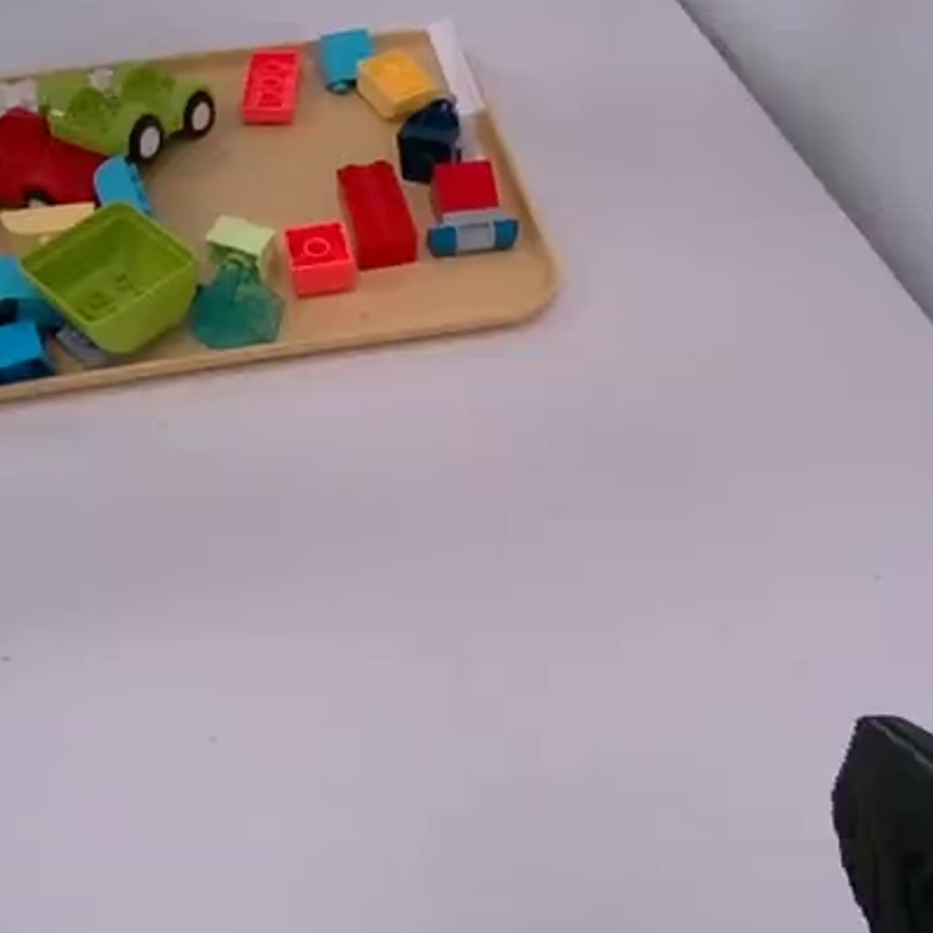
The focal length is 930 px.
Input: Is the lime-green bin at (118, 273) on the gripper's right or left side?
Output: Left
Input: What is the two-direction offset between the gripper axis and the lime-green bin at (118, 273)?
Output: Left: 14.4 centimeters, down: 5.6 centimeters
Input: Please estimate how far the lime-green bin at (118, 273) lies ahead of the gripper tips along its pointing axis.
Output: 38.2 centimeters
